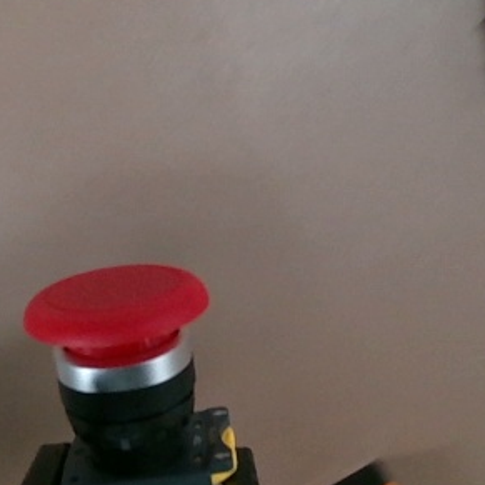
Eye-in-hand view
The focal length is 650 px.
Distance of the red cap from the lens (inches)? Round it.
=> About 5 inches.
